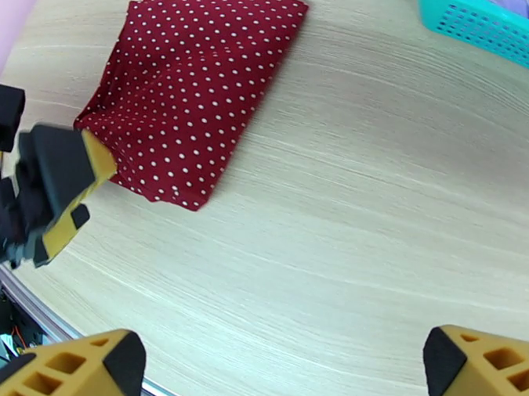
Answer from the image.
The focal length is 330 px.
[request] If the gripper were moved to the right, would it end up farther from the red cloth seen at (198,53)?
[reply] yes
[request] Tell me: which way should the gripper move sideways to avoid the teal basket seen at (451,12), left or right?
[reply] left
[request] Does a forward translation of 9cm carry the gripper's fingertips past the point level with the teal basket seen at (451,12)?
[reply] no
